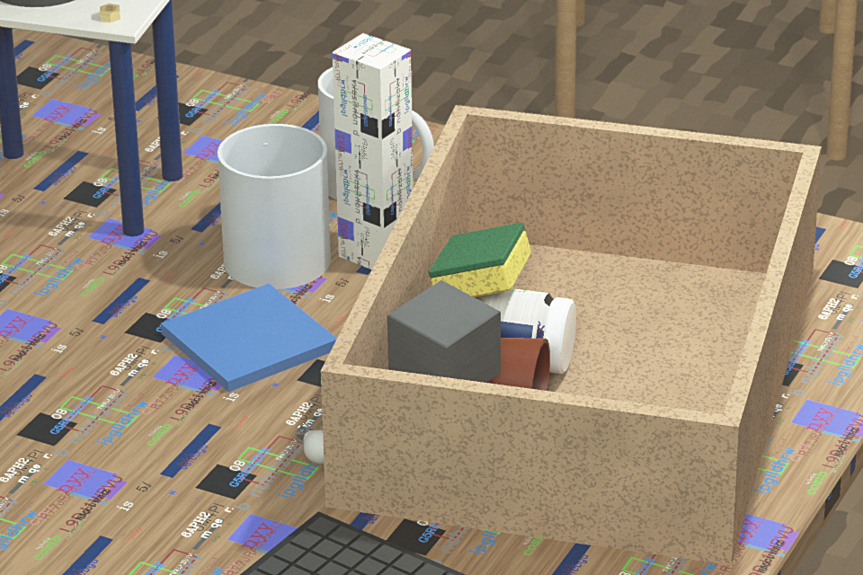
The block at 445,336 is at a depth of 2.22 m.
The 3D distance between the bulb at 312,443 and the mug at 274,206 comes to 0.26 m.
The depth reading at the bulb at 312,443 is 2.27 m.
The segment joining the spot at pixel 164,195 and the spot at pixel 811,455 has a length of 0.65 m.
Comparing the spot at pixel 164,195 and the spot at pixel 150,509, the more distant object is the spot at pixel 164,195.
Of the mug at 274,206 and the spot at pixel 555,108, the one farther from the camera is the spot at pixel 555,108.
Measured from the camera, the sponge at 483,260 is 2.32 m away.
